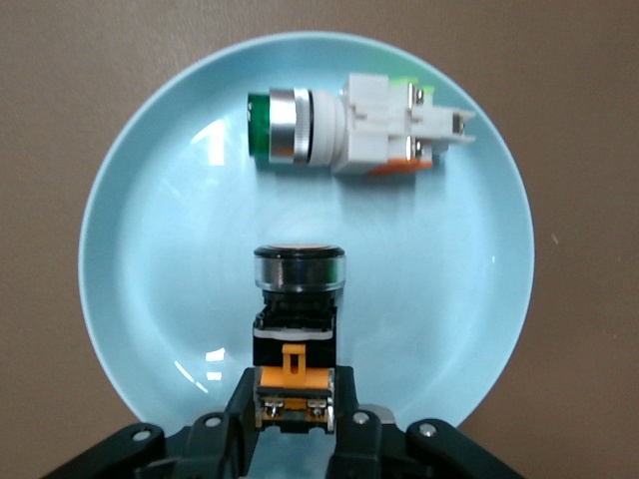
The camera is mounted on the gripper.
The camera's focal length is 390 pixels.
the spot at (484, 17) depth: 17.5 cm
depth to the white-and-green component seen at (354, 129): 13.5 cm
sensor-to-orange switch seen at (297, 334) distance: 13.6 cm
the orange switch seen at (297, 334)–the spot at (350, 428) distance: 3.7 cm
